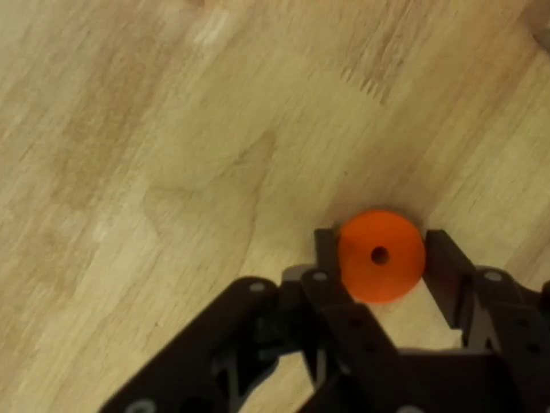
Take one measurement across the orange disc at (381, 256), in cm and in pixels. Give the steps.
Physical span ≈ 3.6 cm
Opposite edges: (376, 208), (386, 303)
Span in pixels = √((386 - 376)² + (303 - 208)²) = 96 px
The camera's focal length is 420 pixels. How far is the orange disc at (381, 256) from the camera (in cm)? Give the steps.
Depth = focal length · physical span / span in pixels = 420 · 3.6 / 96 = 15.8 cm
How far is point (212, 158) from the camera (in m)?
0.179
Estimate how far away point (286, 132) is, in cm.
17.6
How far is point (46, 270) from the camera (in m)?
0.186
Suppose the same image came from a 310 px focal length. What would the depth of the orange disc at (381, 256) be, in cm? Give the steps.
Depth = focal length · physical span / span in pixels = 310 · 3.6 / 96 = 11.6 cm
